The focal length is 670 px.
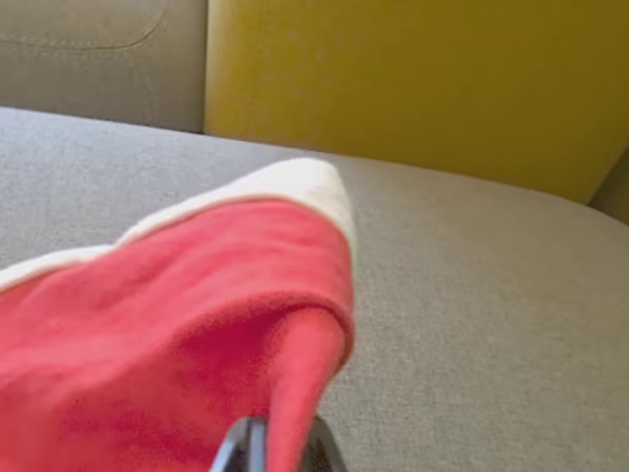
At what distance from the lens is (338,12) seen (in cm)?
45.9

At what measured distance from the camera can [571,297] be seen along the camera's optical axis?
364mm

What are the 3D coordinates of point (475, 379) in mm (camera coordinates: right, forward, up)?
(71, 294, -63)

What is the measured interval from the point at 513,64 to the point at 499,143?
0.053 metres

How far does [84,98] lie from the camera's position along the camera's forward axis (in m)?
0.516

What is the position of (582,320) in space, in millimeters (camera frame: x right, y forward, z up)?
(137, 350, -44)

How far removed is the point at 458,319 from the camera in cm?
32.6

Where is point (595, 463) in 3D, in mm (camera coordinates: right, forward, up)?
(117, 270, -93)

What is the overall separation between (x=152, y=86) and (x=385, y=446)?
1.212 feet

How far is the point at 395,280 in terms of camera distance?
13.39 inches

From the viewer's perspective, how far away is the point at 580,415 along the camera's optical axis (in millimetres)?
291

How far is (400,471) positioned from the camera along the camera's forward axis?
24.1 centimetres

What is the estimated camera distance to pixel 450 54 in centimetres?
46.0

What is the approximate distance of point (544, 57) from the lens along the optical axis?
17.93 inches
